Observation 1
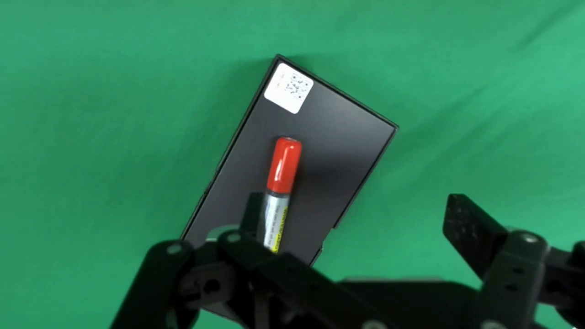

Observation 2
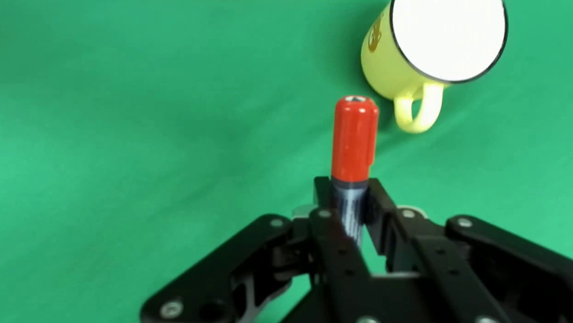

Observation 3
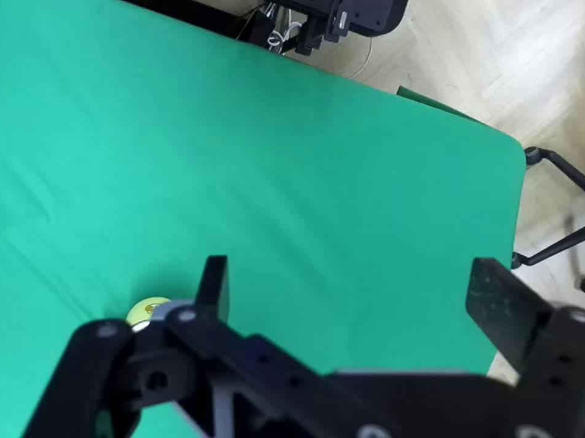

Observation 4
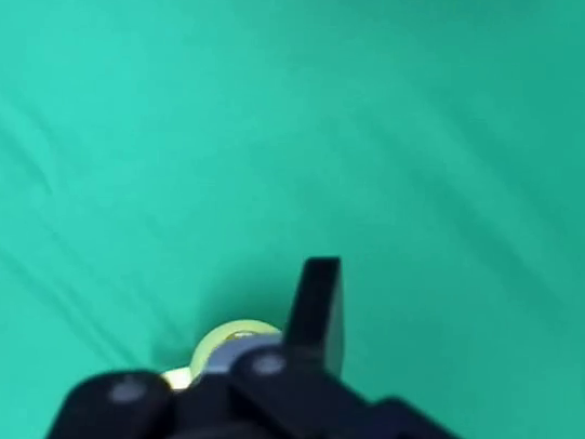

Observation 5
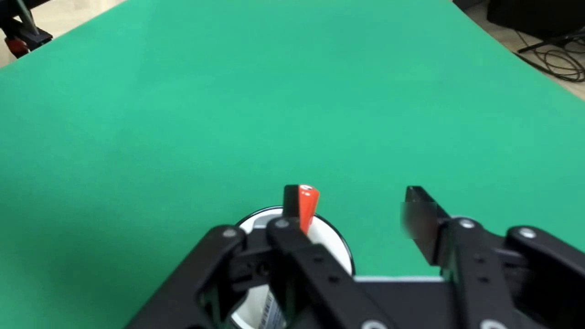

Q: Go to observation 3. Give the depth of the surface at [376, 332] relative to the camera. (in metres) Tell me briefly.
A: About 0.741 meters.
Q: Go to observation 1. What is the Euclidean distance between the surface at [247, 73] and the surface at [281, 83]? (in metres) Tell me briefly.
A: That's roughly 0.080 meters.
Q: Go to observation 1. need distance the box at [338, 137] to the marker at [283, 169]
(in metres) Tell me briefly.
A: Somewhere around 0.047 meters.
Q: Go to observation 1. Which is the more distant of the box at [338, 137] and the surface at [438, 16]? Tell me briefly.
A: The surface at [438, 16] is more distant.
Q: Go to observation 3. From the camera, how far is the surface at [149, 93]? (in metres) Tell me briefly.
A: About 0.561 meters.
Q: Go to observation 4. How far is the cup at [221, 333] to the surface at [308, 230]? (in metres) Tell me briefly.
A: My estimate is 0.105 meters.
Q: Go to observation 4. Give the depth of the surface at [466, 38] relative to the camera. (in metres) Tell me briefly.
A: Around 0.600 meters.
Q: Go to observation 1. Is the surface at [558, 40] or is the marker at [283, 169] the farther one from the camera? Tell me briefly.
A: The surface at [558, 40] is further away.
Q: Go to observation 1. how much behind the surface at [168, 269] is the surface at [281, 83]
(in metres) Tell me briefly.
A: Something like 0.131 meters.
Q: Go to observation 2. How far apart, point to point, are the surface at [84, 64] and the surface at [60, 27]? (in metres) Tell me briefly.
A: That's roughly 0.039 meters.
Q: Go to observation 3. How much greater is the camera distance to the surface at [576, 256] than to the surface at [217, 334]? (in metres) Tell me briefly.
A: The surface at [576, 256] is farther by 1.689 meters.
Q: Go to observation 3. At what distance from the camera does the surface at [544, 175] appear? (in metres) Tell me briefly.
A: About 1.679 meters.
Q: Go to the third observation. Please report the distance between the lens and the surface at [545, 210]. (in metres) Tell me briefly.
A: Its depth is about 1.719 meters.
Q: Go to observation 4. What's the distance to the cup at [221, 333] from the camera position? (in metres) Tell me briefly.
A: Around 0.637 meters.
